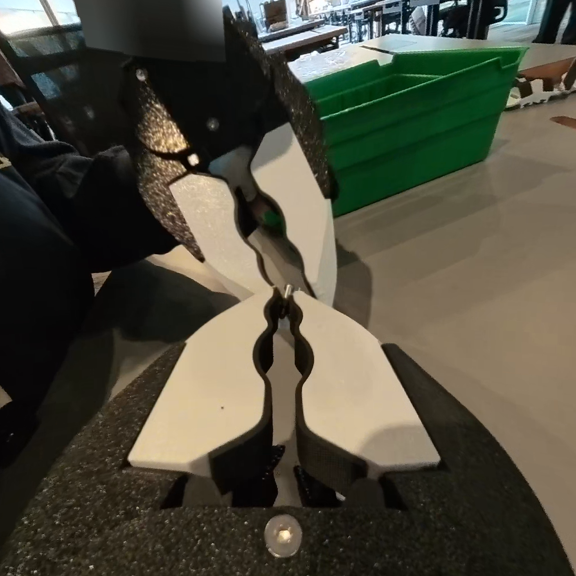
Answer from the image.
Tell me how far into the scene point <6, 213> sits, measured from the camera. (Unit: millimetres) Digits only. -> 229
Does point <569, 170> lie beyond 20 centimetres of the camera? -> Yes.
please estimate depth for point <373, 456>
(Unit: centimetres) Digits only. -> 6.1
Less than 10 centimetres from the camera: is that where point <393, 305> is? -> No.
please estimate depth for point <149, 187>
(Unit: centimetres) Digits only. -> 16.1
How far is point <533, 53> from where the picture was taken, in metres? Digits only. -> 0.639
